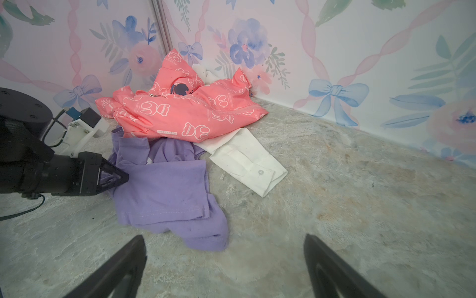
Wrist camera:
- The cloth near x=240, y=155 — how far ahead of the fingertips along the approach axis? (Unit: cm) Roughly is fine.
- The cloth near x=240, y=155: 30 cm.
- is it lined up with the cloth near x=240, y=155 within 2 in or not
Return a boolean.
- false
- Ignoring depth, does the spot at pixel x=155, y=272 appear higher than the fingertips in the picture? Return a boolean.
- False.
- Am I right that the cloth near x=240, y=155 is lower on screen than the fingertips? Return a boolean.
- False.
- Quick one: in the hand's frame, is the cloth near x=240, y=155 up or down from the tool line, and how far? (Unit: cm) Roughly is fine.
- Shift 11 cm down.
